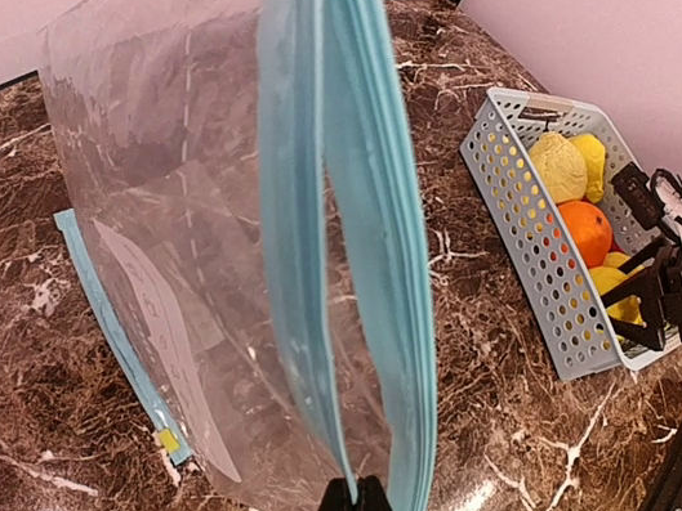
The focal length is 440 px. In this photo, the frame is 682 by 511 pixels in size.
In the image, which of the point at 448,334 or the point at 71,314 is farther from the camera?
the point at 448,334

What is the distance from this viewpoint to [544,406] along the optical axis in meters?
0.346

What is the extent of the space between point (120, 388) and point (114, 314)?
0.051 meters

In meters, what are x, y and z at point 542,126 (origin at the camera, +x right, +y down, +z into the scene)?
(0.237, -0.152, 0.470)

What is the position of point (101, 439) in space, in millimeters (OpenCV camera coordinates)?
(-155, 118, 239)

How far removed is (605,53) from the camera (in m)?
0.567

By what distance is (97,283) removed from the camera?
0.284 meters

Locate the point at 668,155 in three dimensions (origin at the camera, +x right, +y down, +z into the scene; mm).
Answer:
(515, -160, 552)

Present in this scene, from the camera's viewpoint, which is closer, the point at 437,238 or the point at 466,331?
the point at 466,331

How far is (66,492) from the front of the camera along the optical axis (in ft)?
0.706

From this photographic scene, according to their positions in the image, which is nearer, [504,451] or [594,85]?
[504,451]

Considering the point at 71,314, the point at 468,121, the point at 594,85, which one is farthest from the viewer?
the point at 594,85

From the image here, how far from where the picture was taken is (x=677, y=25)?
0.452 m

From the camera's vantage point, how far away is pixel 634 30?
51.0cm

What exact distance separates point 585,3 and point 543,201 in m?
0.459

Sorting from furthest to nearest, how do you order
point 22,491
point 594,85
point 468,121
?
point 594,85 > point 468,121 > point 22,491

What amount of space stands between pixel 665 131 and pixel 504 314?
0.463 meters

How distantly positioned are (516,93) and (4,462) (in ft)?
1.785

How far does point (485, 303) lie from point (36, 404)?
0.365 m

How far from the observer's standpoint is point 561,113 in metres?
0.457

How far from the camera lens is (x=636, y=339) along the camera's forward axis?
30.0 cm

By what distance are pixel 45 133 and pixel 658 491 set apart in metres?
0.697

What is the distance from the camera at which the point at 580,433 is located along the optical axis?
0.343m
